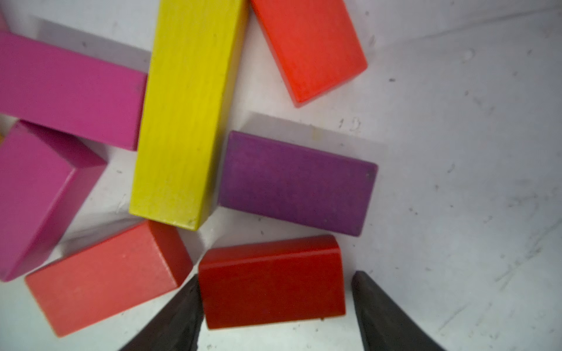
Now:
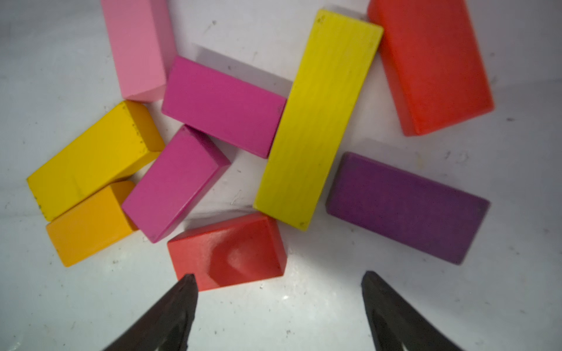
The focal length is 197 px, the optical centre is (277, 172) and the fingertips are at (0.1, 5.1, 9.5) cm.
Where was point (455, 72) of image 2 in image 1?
[322, 28]
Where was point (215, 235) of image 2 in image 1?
[86, 257]
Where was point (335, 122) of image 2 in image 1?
[208, 97]
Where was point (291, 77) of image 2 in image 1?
[151, 47]
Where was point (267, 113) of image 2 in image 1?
[126, 94]
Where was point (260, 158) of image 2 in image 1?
[129, 152]
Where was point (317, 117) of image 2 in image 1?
[186, 93]
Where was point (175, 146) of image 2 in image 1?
[10, 150]
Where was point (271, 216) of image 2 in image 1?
[154, 220]
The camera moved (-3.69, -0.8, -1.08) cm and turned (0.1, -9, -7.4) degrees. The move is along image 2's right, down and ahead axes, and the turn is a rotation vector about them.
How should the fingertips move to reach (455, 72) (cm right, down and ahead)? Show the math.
Match in image 1: (322, 28)
Lens distortion: small
Corrected for the turn = (322, 28) rotated by (-0.1, 9, 7.4) degrees = (376, 30)
Shift in x = 376 - 455 = -79 px
Pixels from centre = 376 - 277 = 99 px
Depth = (focal length · move right - pixels from centre · move ahead) / shift = (197 · (-3.69) - 99 · (-1.08)) / (-79) = (-726.93 - (-106.92)) / (-79) = -620.01 / (-79) = 7.8 cm
Right of the camera ≈ 7.1 cm
Down from the camera ≈ -3.7 cm
From the fingertips = (right, down, depth) - fingertips = (7.1, -3.7, 7.8) - (0.1, 5.1, 9.5) = (7.0, -8.8, -1.7) cm
Would closing now pinch that exact spot? no
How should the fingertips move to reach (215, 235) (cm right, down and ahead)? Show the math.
Match in image 1: (86, 257)
Lens distortion: small
Corrected for the turn = (86, 257) rotated by (-0.1, 9, 7.4) degrees = (131, 226)
Shift in x = 131 - 215 = -84 px
Pixels from centre = 131 - 277 = -146 px
Depth = (focal length · move right - pixels from centre · move ahead) / shift = (197 · (-3.69) - (-146) · (-1.08)) / (-84) = (-726.93 - 157.68) / (-84) = -884.61 / (-84) = 10.5 cm
Right of the camera ≈ -3.3 cm
Down from the camera ≈ 3.2 cm
From the fingertips = (right, down, depth) - fingertips = (-3.3, 3.2, 10.5) - (0.1, 5.1, 9.5) = (-3.4, -1.9, 1.0) cm
Would closing now pinch that exact spot? no
